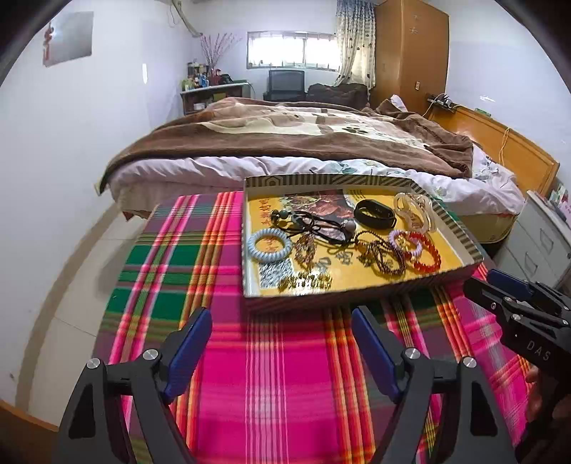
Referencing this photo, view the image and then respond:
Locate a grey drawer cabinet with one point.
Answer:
[535, 246]

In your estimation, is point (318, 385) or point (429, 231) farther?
point (429, 231)

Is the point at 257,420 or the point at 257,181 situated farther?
the point at 257,181

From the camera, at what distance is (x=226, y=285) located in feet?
0.756

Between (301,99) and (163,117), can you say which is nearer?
(163,117)

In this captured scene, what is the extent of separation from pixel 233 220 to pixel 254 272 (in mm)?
107

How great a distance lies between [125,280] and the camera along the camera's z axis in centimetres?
22.6

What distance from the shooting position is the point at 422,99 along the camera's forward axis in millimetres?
1412

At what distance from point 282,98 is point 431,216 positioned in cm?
256.5

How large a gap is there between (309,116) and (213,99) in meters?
1.667

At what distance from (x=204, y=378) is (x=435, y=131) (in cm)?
172.7

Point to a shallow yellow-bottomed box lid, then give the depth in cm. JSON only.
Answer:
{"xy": [357, 298], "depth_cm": 20.3}

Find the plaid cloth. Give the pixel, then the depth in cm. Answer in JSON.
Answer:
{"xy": [278, 374], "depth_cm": 16.4}

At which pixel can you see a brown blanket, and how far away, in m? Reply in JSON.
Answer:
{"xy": [303, 139], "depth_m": 0.749}

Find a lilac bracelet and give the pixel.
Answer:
(405, 243)

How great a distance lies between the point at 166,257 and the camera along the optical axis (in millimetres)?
257

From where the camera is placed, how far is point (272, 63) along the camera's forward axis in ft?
6.418

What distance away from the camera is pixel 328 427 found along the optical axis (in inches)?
5.04

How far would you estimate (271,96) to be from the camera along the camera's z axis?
2.136 m

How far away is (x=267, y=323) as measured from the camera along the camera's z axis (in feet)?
0.654

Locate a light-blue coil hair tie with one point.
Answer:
(269,246)

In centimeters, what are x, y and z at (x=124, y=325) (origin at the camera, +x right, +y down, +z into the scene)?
(-17.2, 8.2, 18.2)

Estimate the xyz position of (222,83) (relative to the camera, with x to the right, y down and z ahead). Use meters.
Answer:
(-0.722, -1.967, 1.980)
